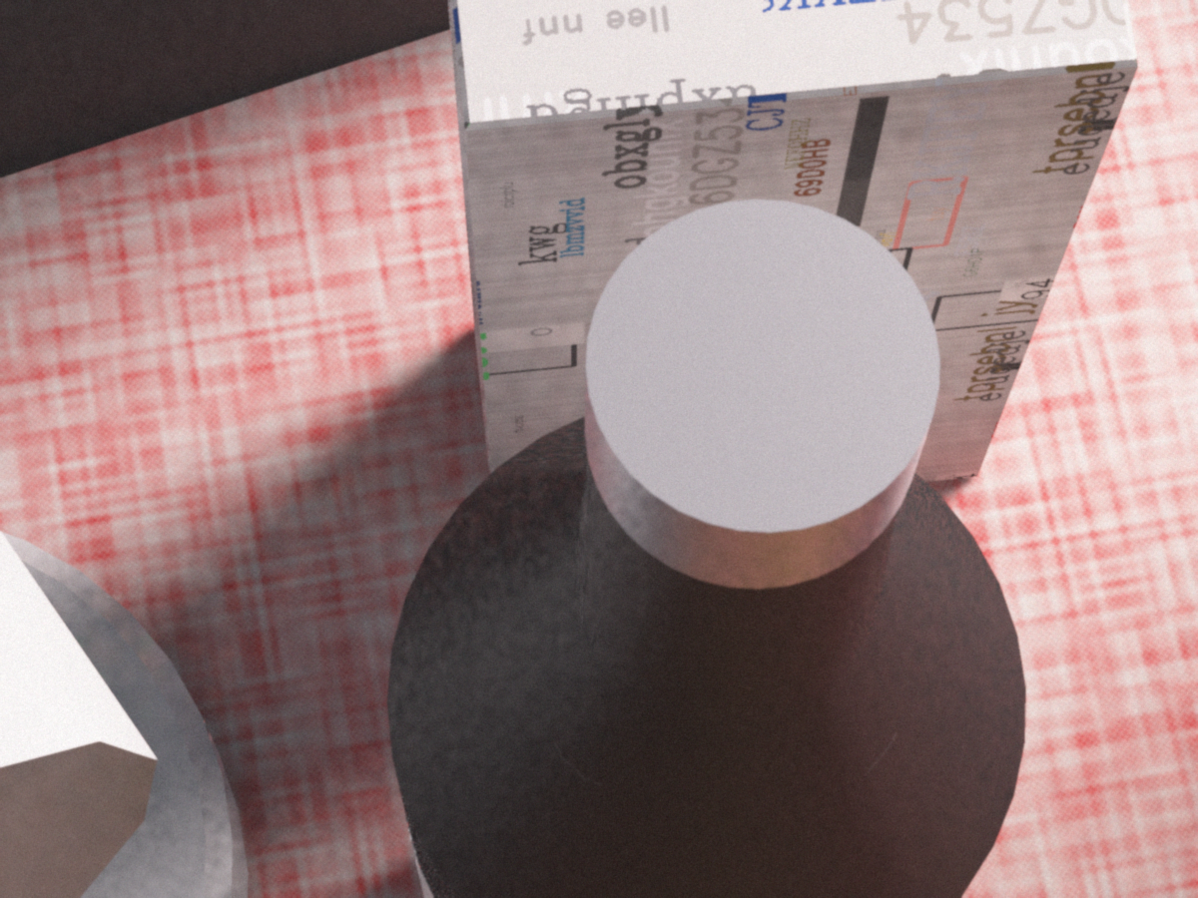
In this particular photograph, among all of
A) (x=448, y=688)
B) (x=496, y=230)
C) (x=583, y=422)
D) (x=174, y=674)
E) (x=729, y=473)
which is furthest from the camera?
(x=174, y=674)

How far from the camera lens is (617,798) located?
339 mm

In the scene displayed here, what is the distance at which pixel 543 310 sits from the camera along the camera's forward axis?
479 millimetres

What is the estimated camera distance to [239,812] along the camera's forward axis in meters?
0.563

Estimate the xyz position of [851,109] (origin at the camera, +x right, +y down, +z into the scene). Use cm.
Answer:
(3.3, -4.5, 42.1)

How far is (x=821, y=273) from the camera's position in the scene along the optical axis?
27.2cm

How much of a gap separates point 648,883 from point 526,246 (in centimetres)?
13.1

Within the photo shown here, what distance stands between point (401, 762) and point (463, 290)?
0.230 m

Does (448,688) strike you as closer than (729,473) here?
No

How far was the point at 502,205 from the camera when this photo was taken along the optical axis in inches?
17.28

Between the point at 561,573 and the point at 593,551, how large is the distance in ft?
0.096

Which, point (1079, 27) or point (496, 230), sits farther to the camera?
point (496, 230)

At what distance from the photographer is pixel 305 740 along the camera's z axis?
0.567 metres

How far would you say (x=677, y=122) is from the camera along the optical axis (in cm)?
41.9

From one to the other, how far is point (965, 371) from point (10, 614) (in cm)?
20.9

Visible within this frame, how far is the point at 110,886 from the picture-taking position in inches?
20.59

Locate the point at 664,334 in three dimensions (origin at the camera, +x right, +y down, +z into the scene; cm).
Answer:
(0.6, -1.0, 27.0)
